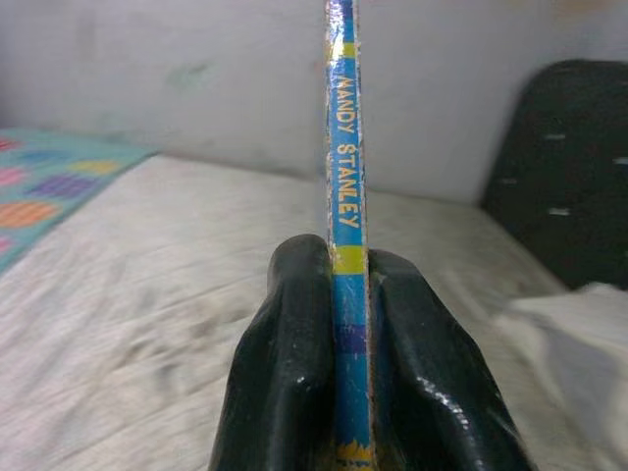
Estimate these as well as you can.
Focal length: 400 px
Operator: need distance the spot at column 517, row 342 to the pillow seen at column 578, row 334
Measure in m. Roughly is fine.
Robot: 0.12 meters
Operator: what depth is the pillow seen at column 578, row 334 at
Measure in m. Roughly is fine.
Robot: 0.64 meters
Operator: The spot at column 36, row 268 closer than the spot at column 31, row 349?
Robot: No
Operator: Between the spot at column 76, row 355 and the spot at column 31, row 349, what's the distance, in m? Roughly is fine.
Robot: 0.06 meters
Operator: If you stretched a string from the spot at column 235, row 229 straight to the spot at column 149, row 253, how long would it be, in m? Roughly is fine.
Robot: 0.22 meters
